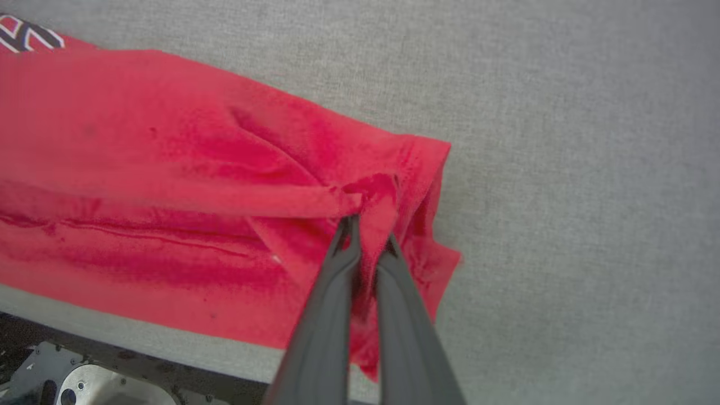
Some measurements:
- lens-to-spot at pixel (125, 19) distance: 152 millimetres
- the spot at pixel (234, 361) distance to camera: 152 millimetres
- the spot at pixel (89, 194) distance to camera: 136 millimetres
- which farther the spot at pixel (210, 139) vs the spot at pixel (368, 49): the spot at pixel (368, 49)
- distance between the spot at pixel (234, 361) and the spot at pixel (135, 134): 131 millimetres
